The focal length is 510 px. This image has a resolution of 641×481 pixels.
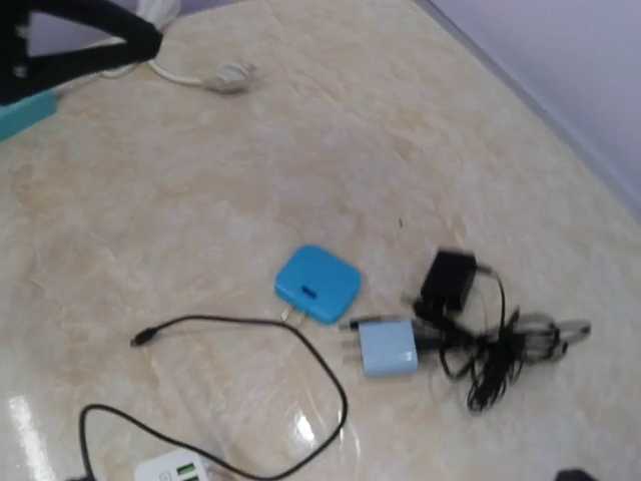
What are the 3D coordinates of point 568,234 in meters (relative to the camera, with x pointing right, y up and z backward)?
(0.262, 0.006, -0.498)

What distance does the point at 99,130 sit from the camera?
0.526 metres

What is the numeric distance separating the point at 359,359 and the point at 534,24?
46.5cm

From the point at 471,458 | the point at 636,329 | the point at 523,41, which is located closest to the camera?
the point at 471,458

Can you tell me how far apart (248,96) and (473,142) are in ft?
0.851

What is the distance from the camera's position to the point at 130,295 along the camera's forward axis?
1.403 ft

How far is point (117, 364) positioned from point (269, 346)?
12.6 centimetres

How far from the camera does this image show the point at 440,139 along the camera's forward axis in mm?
555

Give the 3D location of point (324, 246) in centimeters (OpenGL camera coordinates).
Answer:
(0.8, -0.5, -46.9)

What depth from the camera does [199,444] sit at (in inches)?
14.43

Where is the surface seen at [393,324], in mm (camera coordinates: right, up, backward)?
(61, -66, -400)

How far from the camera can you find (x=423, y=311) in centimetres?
41.0

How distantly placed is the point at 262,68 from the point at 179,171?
7.16 inches

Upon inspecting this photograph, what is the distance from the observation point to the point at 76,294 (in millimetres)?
424

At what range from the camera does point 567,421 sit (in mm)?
393

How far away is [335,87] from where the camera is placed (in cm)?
58.7

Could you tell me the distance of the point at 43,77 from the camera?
209 mm

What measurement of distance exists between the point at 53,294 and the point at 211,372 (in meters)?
0.161

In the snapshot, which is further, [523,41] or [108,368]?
[523,41]

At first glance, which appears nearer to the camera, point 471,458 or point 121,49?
point 121,49

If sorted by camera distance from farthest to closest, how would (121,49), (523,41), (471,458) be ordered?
1. (523,41)
2. (471,458)
3. (121,49)

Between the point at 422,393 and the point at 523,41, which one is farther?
the point at 523,41

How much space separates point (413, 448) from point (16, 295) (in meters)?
0.364
